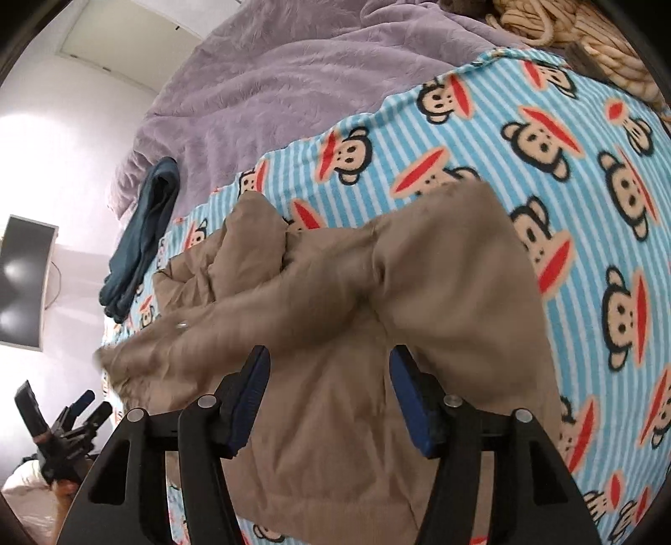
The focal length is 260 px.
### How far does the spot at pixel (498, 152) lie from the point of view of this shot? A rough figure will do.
0.18 meters

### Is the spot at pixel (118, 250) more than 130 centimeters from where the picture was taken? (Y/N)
N

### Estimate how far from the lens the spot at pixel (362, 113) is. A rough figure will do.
0.27 meters

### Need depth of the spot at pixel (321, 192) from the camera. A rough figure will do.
0.28 meters

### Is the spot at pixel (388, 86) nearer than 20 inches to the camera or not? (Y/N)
Y

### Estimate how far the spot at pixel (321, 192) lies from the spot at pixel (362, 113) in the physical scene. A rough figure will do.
0.12 meters

